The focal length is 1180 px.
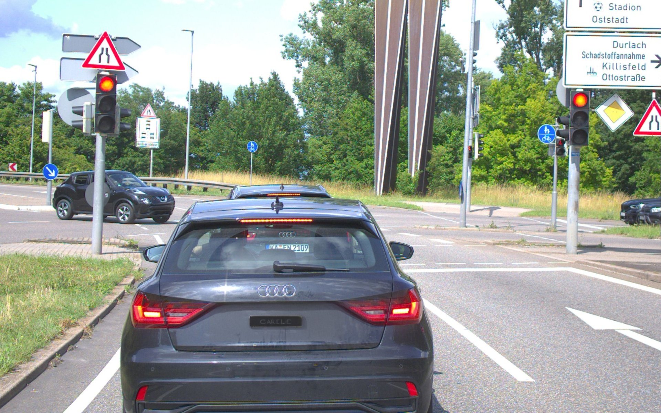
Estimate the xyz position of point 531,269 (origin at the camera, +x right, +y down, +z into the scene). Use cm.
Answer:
(333, 110, 1936)

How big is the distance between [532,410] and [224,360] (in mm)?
2656

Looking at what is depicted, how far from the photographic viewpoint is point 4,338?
9.80m

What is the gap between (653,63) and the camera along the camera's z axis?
77.6 feet

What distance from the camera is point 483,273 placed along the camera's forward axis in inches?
736

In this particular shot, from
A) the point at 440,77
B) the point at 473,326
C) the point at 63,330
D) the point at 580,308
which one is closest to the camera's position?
the point at 63,330

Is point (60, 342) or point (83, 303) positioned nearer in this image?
point (60, 342)

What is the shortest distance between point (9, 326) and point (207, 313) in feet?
17.1

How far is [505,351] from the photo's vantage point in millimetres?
10659

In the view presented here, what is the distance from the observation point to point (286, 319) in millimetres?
6210

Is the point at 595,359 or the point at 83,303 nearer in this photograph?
the point at 595,359

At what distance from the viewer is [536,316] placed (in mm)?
13307

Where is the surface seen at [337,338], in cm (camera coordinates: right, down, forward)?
(5, 70, 611)

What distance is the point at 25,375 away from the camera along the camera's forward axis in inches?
351

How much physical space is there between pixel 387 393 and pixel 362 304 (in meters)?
0.48

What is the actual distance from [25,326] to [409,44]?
55.2 m

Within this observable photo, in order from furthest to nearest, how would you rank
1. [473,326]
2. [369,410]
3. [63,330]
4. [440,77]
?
[440,77]
[473,326]
[63,330]
[369,410]

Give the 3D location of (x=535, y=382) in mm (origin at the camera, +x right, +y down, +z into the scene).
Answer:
(1575, 1363, 8985)

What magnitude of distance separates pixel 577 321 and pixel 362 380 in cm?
716

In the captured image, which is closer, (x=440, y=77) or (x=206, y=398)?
(x=206, y=398)

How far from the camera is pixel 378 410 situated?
6.03 metres

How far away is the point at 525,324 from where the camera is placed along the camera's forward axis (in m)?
12.5

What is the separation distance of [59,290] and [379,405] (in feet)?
29.1
